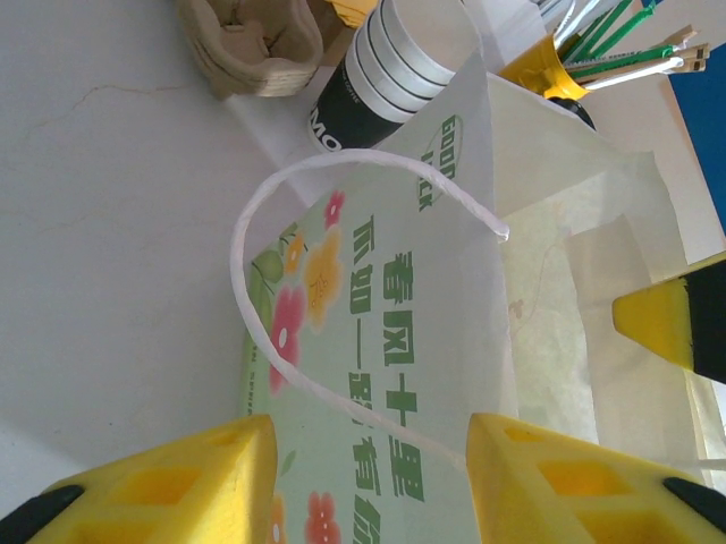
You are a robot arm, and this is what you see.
### Does the spare carrier at pixel x=255, y=45 lie on the left-hand or right-hand side of the gripper?
A) left
B) right
A

### how much further forward from the fingertips to the spare carrier at pixel x=255, y=45
A) 36.6 centimetres
B) 20.2 centimetres
A

### Please tell me if, in the camera image, the end effector must shift up or down to be aimed at the spare carrier at pixel x=255, y=45.
A) up
B) down
A

